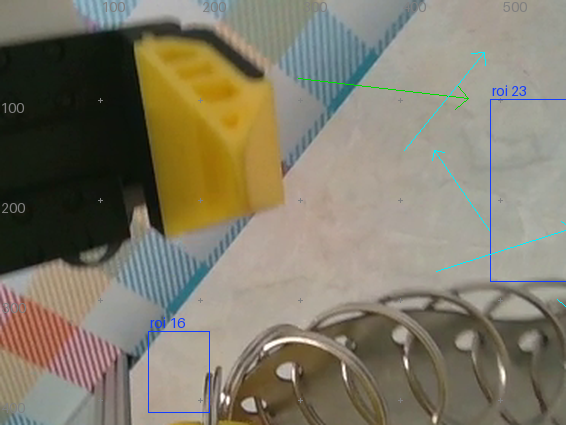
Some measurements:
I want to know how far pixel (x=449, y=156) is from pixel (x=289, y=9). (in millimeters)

321 mm

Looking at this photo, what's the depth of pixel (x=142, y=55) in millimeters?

157 mm

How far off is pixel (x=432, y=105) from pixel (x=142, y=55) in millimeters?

438 mm

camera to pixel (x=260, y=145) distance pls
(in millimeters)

131 mm

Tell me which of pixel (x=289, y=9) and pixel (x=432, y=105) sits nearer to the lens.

Pixel (x=432, y=105)

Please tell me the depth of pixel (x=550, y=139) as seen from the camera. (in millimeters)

423 mm

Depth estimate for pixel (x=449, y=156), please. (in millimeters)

497 mm

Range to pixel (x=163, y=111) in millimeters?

152 mm

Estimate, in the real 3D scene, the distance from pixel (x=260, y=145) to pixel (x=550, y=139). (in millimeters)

344 mm

